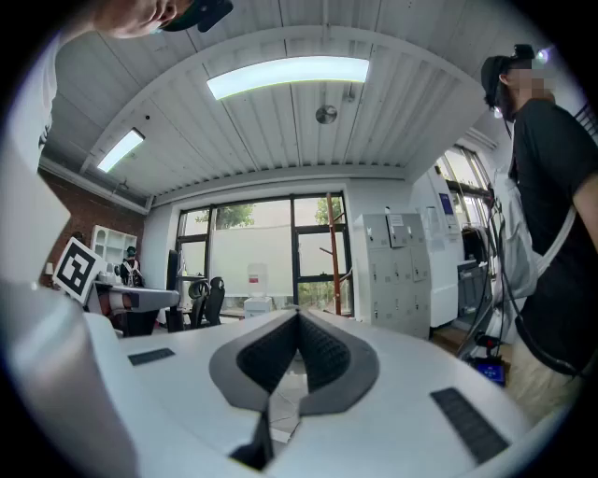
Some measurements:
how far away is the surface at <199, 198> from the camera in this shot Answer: 2375 mm.
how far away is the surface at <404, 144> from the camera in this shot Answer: 1674 mm.
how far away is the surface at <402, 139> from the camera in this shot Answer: 1588 mm.
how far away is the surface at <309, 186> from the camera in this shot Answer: 2325 mm.
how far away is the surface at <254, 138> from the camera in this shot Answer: 1628 mm.
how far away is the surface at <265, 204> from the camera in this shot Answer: 2597 mm.
